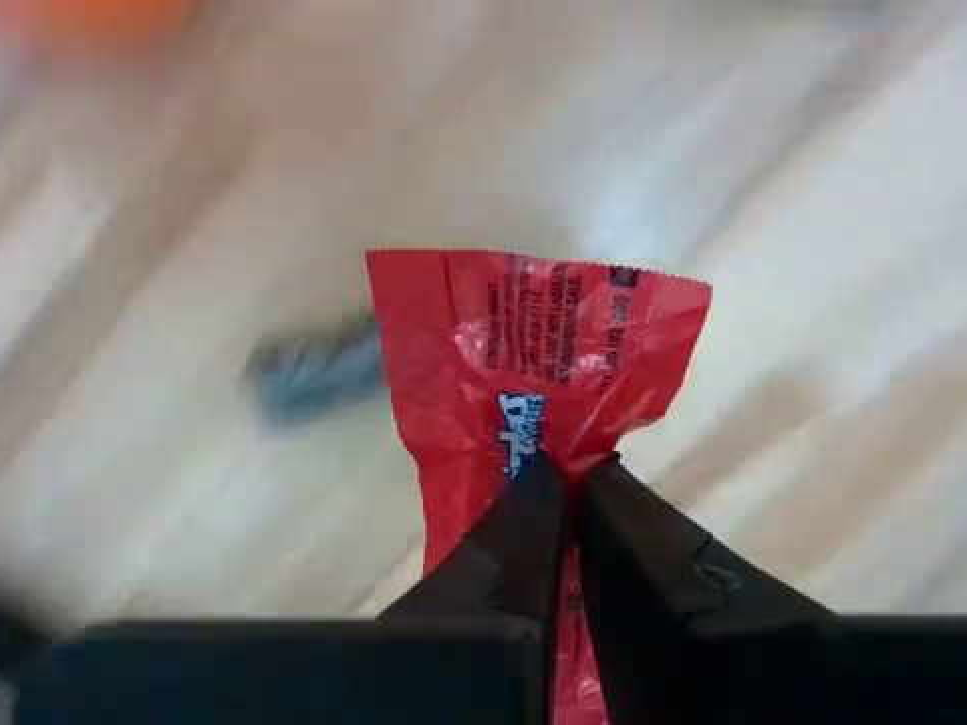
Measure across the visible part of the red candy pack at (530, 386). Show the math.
Real span ≈ 5.0 cm
Edge pixels: (396, 412), (687, 358)
Apparent span = sqrt((687 - 396)^2 + (412 - 358)^2) = 296 px
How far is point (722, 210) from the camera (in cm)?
24.3
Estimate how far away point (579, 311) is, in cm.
9.6
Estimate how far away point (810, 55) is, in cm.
23.2
